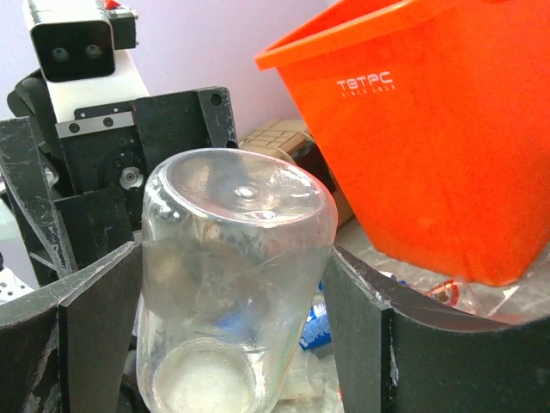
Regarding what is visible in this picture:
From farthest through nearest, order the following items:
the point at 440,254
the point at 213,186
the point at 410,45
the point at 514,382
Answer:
the point at 440,254 → the point at 410,45 → the point at 213,186 → the point at 514,382

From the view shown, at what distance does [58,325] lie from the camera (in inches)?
3.07

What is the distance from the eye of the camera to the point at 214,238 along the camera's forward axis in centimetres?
11.3

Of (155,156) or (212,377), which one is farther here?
(155,156)

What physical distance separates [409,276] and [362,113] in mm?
276

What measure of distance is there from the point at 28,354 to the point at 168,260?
56 millimetres

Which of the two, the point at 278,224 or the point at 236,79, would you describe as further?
the point at 236,79

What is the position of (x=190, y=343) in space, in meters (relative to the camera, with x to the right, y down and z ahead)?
(-0.030, 0.048, 0.129)

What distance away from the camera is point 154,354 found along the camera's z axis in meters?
0.139

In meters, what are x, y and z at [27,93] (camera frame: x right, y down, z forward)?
(-0.182, -0.083, 0.259)

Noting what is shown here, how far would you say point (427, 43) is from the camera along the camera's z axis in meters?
0.336

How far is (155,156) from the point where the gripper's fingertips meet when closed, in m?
0.115

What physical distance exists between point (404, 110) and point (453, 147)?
0.206 ft

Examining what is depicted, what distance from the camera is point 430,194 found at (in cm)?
46.7

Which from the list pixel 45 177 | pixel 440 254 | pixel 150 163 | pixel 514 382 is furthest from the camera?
pixel 440 254

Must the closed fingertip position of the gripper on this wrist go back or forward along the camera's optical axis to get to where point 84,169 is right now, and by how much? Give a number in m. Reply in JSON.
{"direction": "forward", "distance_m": 0.073}

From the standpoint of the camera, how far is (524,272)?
1.651ft

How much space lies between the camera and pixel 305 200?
133 millimetres

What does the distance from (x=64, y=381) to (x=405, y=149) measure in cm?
42.6

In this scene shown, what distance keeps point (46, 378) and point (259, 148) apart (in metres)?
0.659

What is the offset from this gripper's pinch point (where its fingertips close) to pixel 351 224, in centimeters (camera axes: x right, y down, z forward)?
(16.8, 1.7, 61.1)

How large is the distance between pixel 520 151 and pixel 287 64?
283mm

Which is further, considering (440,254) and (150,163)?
(440,254)

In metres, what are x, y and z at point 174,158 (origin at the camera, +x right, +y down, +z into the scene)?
(-0.038, -0.018, 0.139)

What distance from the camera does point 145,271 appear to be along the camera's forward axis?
5.18 inches

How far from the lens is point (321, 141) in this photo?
55.4 cm

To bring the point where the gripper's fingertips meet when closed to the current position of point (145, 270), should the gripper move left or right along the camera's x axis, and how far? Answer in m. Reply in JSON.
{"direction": "left", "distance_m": 0.030}
